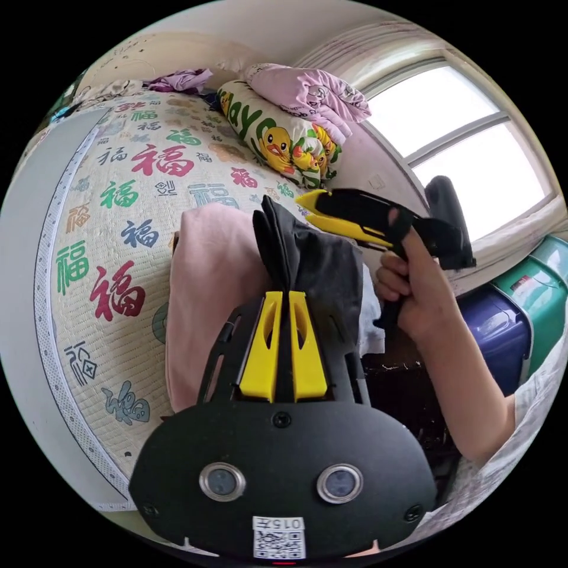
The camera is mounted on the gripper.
<question>what is distance of the spot at pixel x=343, y=380 to the camera</question>
<answer>About 6.2 centimetres.</answer>
<question>Depth of the spot at pixel x=249, y=327 from the viewer?</question>
<answer>About 8.9 centimetres.</answer>
<question>I'm checking: the spot at pixel x=341, y=356 further than 10 centimetres from the camera? Return a boolean.</question>
<answer>False</answer>
